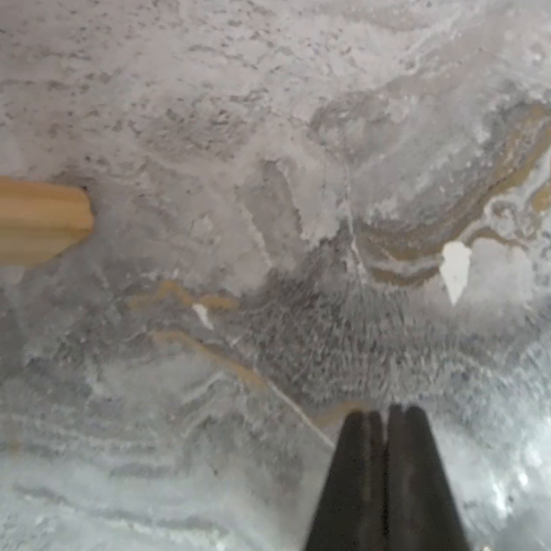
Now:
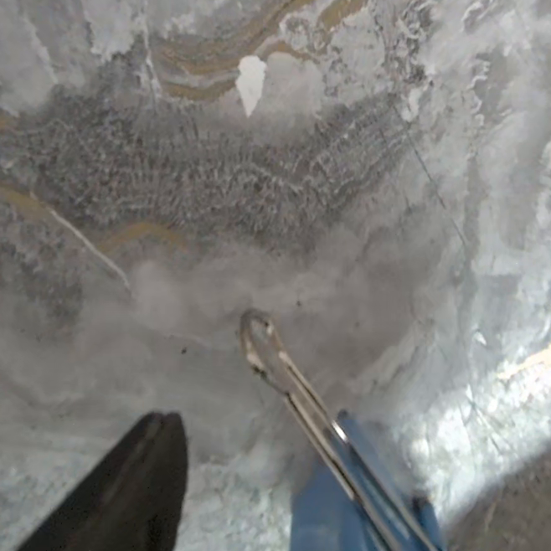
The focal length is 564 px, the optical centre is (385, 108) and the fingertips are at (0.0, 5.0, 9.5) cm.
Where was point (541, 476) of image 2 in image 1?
out of view
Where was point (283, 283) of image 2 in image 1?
[493, 476]
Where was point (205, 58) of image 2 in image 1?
[408, 244]
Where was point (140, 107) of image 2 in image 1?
[347, 292]
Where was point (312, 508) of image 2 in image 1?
out of view
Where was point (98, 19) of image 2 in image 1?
[305, 206]
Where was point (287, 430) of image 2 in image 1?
out of view
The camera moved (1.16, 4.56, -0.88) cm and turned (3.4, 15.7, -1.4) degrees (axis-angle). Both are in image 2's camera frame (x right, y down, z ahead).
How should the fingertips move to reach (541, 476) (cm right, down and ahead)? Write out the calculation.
Match in image 1: out of view, so can't triangulate
Depth by eye: about 13.7 cm
Right of the camera: about 3.8 cm
Down from the camera: about 8.4 cm
From the fingertips = (right, down, depth) - fingertips = (3.8, 8.4, 13.7) - (0.0, 5.0, 9.5) = (3.8, 3.4, 4.2) cm
Would the fingertips close on that exact spot? no
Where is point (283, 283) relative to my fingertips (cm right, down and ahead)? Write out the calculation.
Match in image 1: (493, 476)
Lens distortion: small
Corrected for the turn = (493, 476) rotated by (-3.4, -15.7, 1.4) degrees = (329, 521)
Parallax in y = 521 - 283 = 238 px
Pixels from centre = 521 - 108 = 413 px
Depth = (focal length * move down - pixels from centre * move ahead) / parallax = (564 * 4.56 - 413 * (-0.88)) / 238 = (2571.84 - (-363.44)) / 238 = 2935.28 / 238 = 12.3 cm
Right of the camera: about -2.2 cm
Down from the camera: about 3.6 cm
From the fingertips = (right, down, depth) - fingertips = (-2.2, 3.6, 12.3) - (0.0, 5.0, 9.5) = (-2.2, -1.4, 2.8) cm
Would the fingertips close on that exact spot? no
